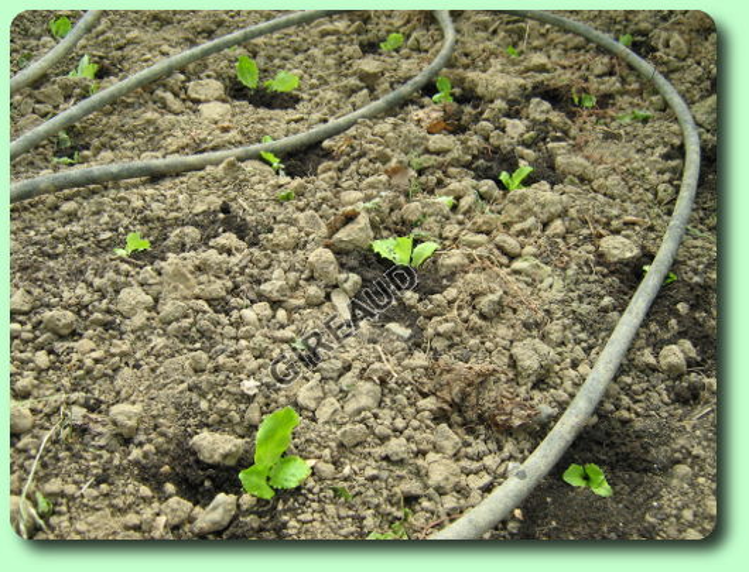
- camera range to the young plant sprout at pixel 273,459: 79 cm
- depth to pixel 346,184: 98 cm
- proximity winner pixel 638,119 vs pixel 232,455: Pixel 232,455
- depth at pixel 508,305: 90 cm
